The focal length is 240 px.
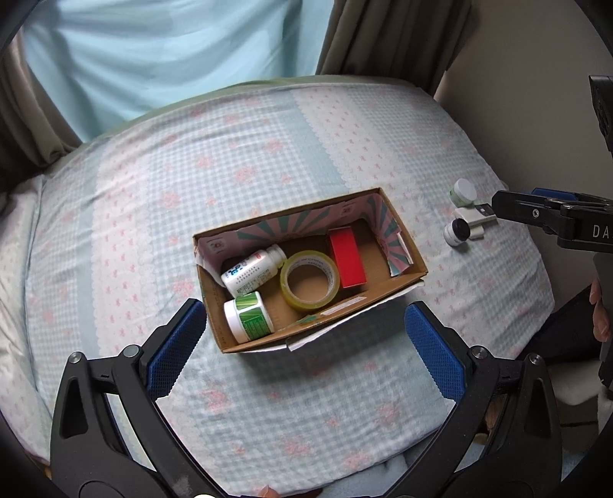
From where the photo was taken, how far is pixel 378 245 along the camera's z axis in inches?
16.87

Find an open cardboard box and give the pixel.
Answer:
(411, 273)

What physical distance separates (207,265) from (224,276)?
0.109 feet

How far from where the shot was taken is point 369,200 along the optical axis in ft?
1.287

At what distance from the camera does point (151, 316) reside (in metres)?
0.320

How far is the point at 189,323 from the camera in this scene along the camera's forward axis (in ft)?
0.310

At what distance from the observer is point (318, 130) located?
56.4 centimetres

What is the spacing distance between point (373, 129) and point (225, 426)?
2.490ft

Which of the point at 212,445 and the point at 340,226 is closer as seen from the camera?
the point at 212,445

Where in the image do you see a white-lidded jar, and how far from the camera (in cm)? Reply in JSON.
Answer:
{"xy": [463, 191], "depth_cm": 47.1}

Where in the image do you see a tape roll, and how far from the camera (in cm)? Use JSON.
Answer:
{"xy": [309, 280], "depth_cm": 40.0}

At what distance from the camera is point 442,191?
0.520m

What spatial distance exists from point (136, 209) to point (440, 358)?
1.654 feet

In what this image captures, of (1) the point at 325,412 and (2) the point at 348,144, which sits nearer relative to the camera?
(1) the point at 325,412

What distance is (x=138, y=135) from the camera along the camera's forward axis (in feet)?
1.423

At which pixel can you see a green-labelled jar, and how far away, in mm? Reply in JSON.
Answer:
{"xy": [249, 321], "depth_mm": 301}

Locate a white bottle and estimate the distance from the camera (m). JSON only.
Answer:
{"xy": [253, 271], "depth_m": 0.358}

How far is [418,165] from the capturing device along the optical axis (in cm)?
54.7

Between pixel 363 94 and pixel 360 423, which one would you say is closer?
pixel 360 423

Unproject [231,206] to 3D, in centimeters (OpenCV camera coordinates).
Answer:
(-14.2, -9.1, 43.8)

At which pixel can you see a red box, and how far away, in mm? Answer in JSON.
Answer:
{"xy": [346, 257], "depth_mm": 385}

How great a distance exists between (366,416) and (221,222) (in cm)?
45.0

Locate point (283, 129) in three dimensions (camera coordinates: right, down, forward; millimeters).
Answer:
(-56, -325, 560)
